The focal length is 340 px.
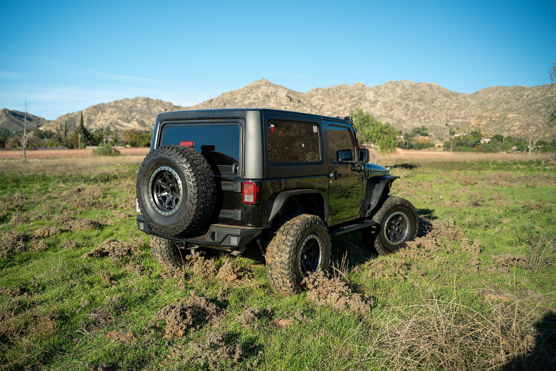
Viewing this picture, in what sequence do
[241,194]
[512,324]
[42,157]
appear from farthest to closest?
1. [42,157]
2. [241,194]
3. [512,324]

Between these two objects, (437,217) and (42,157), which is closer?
(437,217)

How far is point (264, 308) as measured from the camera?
4070mm

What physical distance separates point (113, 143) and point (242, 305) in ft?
244

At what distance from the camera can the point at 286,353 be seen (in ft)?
10.6

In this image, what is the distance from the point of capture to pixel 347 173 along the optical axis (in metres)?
5.54

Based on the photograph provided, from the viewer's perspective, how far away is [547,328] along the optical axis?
3.19 metres

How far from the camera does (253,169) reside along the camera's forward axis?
399 cm

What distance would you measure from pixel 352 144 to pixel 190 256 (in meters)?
3.25

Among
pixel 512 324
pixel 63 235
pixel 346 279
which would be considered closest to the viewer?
pixel 512 324

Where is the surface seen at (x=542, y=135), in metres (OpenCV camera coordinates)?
(56.08, -10.65, 73.06)

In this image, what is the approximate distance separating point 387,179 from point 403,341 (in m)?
3.82

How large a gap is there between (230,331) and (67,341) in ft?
5.23

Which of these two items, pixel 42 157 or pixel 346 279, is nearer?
pixel 346 279

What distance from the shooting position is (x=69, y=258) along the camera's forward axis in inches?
235

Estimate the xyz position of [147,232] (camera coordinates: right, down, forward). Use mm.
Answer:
(-1759, 630, 4641)

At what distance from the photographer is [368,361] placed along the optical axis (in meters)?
3.02

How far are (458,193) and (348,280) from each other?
1072cm

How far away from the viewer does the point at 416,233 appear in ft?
22.0

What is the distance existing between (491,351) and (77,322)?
4.03 m

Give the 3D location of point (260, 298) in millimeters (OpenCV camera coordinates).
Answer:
(-227, 1456, 4445)

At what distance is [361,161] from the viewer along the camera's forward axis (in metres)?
5.82

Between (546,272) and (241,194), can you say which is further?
(546,272)
